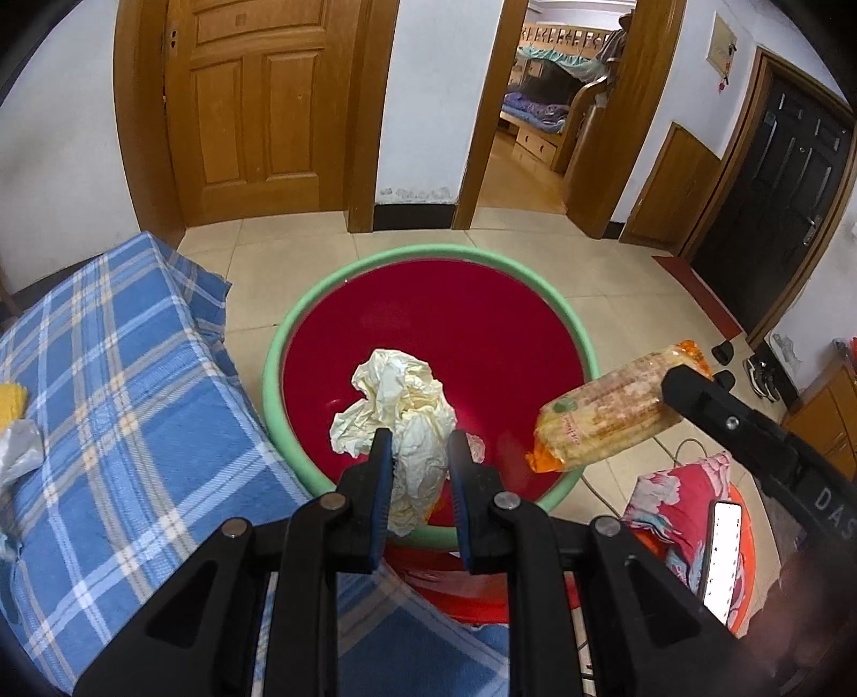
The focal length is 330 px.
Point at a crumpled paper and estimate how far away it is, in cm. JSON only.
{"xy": [399, 400], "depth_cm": 12.4}
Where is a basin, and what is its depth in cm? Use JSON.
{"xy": [279, 370], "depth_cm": 19.6}
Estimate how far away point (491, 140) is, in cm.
108.1
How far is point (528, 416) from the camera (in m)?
0.321
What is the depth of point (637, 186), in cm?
141.4
